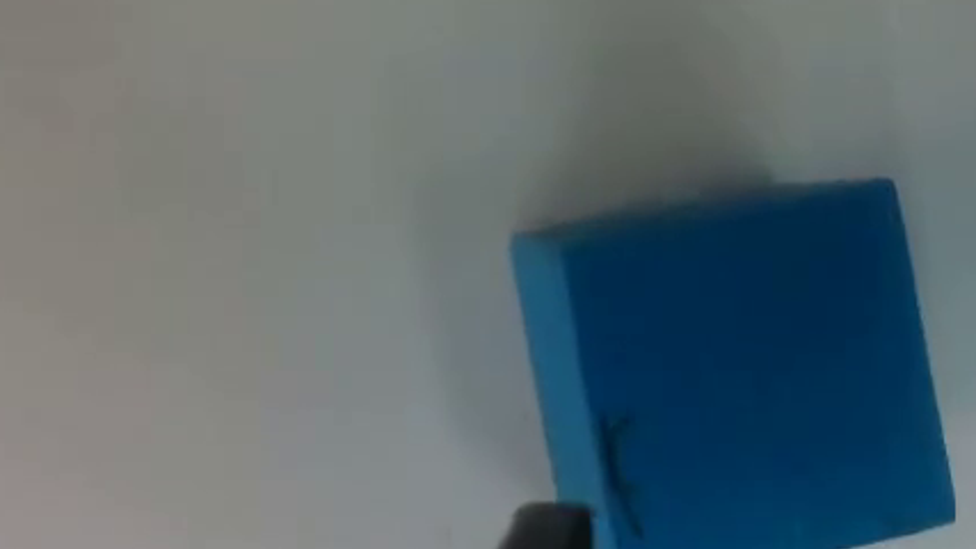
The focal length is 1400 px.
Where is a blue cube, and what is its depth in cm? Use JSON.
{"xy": [728, 383], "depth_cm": 18.8}
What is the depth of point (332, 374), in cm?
22.6
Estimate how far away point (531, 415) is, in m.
0.233
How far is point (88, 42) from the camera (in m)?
0.220
